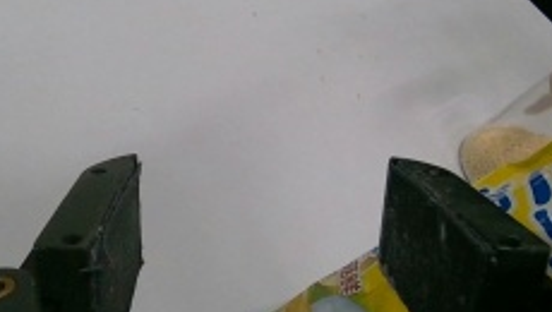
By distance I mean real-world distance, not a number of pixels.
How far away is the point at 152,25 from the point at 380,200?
0.172 m

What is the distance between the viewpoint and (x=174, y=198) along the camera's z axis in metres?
0.249

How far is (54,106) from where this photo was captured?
0.798 feet

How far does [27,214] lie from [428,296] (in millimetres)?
176

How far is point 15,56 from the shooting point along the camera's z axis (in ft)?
0.816

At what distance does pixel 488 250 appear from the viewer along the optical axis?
7.4 cm

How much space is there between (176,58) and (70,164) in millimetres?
101

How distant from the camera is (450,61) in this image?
18.01 inches

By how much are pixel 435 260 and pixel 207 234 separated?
0.172 metres

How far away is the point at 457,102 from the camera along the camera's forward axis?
42.7 centimetres

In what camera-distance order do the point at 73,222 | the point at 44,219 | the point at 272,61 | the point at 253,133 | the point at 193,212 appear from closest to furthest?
1. the point at 73,222
2. the point at 44,219
3. the point at 193,212
4. the point at 253,133
5. the point at 272,61

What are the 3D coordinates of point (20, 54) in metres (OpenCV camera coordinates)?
(-0.128, -0.052, 0.251)

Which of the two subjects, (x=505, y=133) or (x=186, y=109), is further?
(x=505, y=133)

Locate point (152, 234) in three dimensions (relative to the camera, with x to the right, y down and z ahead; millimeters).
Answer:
(-57, 36, 232)

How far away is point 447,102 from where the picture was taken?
42.0cm

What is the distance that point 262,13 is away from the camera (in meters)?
0.370

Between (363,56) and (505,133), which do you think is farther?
(363,56)

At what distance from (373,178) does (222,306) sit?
14.0cm

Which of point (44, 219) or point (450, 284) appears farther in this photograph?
point (44, 219)

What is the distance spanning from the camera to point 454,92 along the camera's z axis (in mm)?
433

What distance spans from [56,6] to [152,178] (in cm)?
11.7

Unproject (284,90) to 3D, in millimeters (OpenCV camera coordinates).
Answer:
(4, -41, 334)

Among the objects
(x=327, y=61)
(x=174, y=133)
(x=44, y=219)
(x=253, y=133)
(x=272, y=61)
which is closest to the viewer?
(x=44, y=219)
